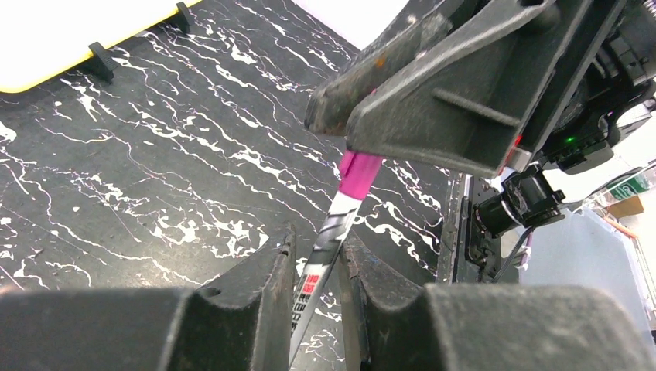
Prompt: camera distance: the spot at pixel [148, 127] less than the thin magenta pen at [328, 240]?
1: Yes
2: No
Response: 2

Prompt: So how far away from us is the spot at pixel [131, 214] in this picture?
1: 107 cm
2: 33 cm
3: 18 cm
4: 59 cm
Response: 2

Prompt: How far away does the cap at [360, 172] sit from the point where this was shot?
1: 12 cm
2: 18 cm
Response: 1

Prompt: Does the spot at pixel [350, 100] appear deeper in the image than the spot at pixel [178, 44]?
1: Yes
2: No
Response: 2

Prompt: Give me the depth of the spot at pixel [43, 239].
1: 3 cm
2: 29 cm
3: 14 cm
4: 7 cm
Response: 2

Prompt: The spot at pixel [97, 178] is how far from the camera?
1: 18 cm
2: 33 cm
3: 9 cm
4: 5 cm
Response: 2

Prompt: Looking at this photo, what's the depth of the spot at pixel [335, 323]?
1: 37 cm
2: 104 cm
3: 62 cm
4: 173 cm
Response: 1

